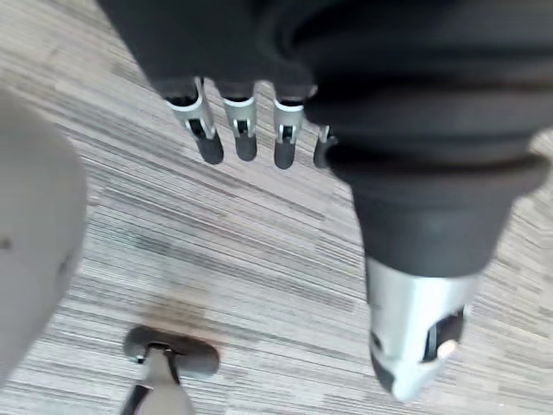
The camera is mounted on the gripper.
Could you estimate how far the spot at pixel (130, 380) is from the camera? Measure in centimeters. Leave out the unit.
48.6
i need the depth for the spot at pixel (401, 371)
Measure in centimeters. Leave out the unit.
10.3
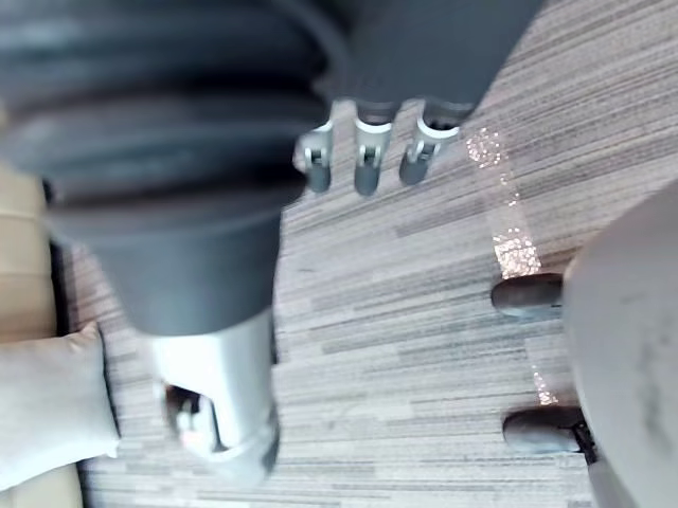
Could you estimate how far the spot at pixel (571, 56) is from the camera? Measure in centimeters. Leave out the unit.
50.4
i need the depth for the spot at pixel (509, 49)
Measure in centimeters. Leave out the unit.
5.8
